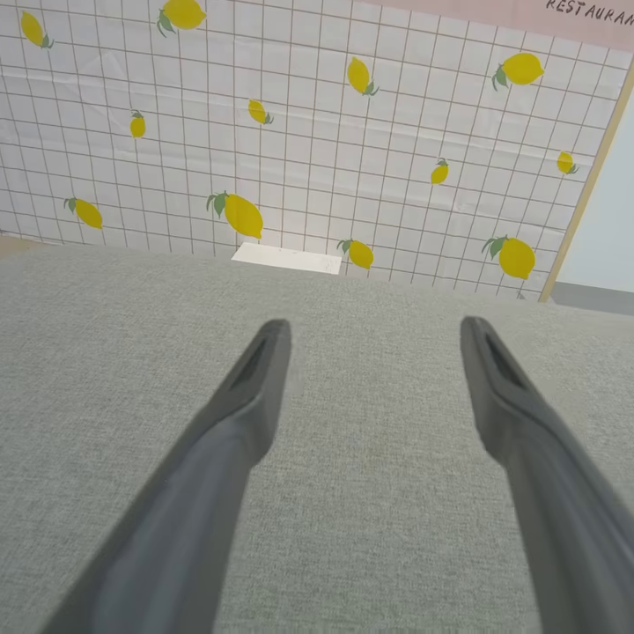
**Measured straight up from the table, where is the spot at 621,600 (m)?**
0.140

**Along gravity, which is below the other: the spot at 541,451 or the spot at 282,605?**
spot at 282,605

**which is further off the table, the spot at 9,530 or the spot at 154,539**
spot at 154,539

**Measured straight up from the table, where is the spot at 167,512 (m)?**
0.132

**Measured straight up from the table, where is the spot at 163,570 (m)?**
0.130

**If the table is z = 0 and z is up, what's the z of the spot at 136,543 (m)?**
0.132

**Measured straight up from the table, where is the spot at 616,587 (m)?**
0.140

